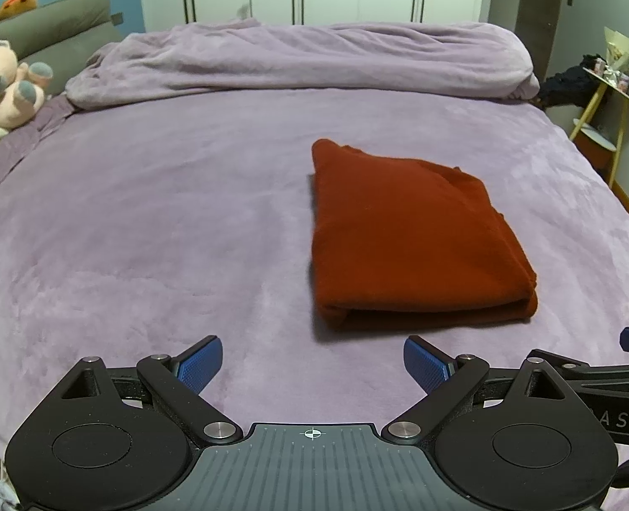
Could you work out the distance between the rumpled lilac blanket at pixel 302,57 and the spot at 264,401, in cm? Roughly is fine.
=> Around 79 cm
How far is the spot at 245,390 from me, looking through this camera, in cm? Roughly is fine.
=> Around 22 cm
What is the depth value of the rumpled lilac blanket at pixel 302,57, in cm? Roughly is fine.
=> Around 70 cm
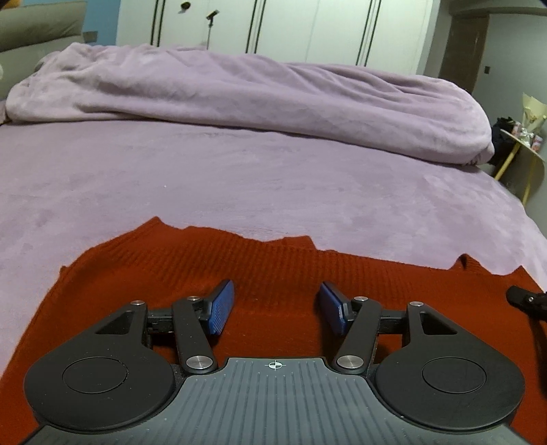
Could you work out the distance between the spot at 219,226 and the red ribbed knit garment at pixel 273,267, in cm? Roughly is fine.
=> Around 9 cm
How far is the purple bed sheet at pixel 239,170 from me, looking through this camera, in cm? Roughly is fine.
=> Around 30 cm
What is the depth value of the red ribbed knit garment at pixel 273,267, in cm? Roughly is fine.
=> Around 15 cm
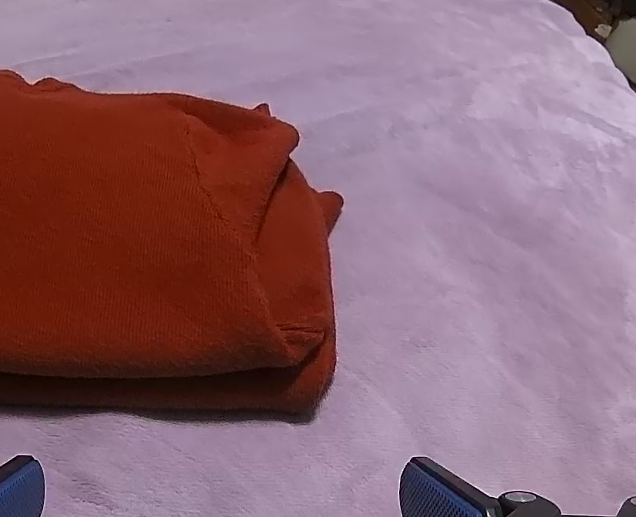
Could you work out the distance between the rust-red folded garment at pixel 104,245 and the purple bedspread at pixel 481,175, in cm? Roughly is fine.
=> Around 29 cm
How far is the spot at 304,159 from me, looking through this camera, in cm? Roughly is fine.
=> Around 41 cm
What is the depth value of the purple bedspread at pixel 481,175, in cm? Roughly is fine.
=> Around 43 cm
